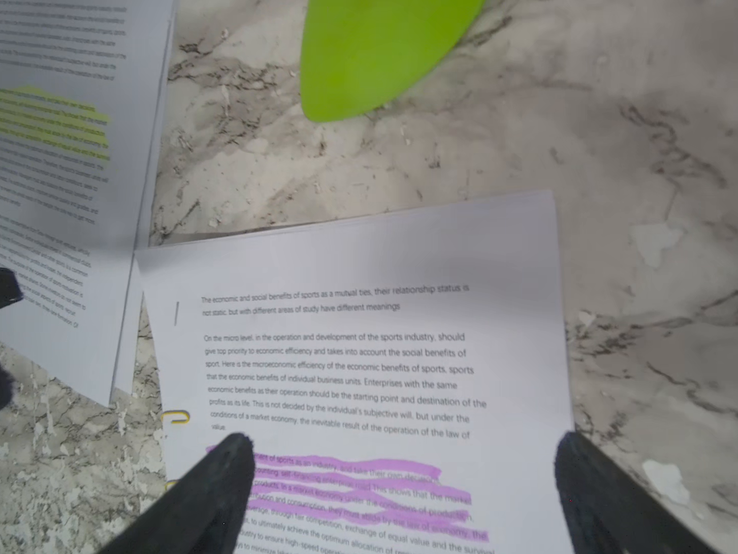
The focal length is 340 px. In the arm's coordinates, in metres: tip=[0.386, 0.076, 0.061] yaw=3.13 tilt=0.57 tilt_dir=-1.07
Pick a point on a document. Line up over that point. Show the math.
Document: at (366, 342)
Where the gripper would land: (432, 394)
Gap right in the image ≈ -0.029 m
Gap up in the image ≈ 0.019 m
Image right, in the arm's axes = (cos(yaw), sin(yaw)) = (cos(3.13), sin(3.13)) = (-1.000, 0.012)
Image up, in the arm's axes = (-sin(yaw), cos(yaw)) = (-0.012, -1.000)
Move = gap right × image right + gap up × image up = -0.029 × (-1.000, 0.012) + 0.019 × (-0.012, -1.000) = (0.029, -0.019) m
New position = tip + move = (0.386, 0.076) + (0.029, -0.019) = (0.415, 0.057) m
Distance to move = √(0.029² + (-0.019)²) = 0.035 m
Lined up already (within 0.02 m)? 0.035 ≥ 0.02, so no
